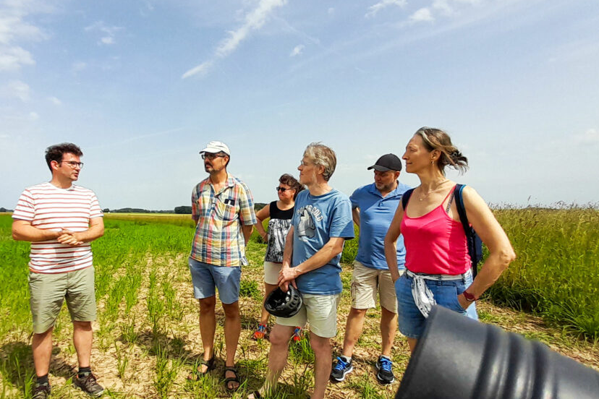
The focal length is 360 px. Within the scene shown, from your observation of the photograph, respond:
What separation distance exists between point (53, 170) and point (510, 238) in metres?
7.48

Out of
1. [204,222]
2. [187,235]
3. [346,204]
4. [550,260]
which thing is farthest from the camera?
[187,235]

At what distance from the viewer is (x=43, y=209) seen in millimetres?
3176

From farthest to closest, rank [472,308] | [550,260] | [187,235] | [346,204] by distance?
[187,235] → [550,260] → [346,204] → [472,308]

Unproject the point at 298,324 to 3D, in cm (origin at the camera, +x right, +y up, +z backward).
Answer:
(0, -101, -291)

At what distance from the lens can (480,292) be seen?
2021 millimetres

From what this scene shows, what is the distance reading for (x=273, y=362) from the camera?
295 centimetres

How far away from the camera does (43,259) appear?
10.3 ft

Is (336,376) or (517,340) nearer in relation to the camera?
(517,340)

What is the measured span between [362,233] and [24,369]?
3.53m

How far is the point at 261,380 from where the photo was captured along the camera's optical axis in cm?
350

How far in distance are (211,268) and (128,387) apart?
1.28 meters

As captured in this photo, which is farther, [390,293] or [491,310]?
[491,310]

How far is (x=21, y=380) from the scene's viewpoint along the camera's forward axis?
11.0ft

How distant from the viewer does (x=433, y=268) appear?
7.12 feet

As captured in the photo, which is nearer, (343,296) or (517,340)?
(517,340)

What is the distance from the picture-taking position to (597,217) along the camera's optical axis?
7387 mm

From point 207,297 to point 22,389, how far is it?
5.54 ft

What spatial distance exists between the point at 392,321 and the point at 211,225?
205 cm

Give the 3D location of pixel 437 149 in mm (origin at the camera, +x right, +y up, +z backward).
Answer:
(879, 313, -2273)

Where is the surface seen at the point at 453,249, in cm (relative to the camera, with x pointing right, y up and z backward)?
(93, -31, -214)

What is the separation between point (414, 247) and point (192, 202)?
2.29 m

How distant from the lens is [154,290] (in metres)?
6.86
